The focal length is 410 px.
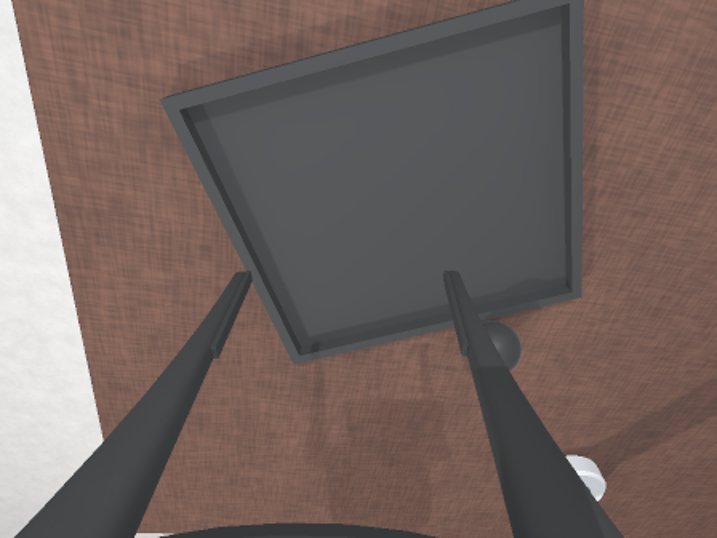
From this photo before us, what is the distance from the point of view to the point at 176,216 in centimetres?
28.0

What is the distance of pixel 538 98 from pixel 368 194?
12.1 cm

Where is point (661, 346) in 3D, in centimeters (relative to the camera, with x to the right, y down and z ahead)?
(27.6, 6.9, 35.6)

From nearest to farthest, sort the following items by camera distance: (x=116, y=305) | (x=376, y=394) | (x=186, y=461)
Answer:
1. (x=116, y=305)
2. (x=376, y=394)
3. (x=186, y=461)

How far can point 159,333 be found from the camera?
0.336m

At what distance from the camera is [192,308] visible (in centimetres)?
32.3

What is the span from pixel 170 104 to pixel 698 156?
338mm

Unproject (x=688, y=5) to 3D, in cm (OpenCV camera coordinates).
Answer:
(18.8, -15.0, 20.9)

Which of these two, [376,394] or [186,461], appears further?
[186,461]

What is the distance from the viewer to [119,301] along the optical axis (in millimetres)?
318

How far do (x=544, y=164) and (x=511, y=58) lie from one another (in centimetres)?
7.2

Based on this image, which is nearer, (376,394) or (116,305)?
(116,305)

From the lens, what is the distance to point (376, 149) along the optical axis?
252mm

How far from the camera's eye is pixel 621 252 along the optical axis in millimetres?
300

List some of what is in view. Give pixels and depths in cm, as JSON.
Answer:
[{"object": "tray", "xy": [402, 173], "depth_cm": 26.1}]

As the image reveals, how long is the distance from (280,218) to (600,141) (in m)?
0.219

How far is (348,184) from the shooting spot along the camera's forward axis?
0.265 metres

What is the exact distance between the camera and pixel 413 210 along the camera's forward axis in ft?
0.904
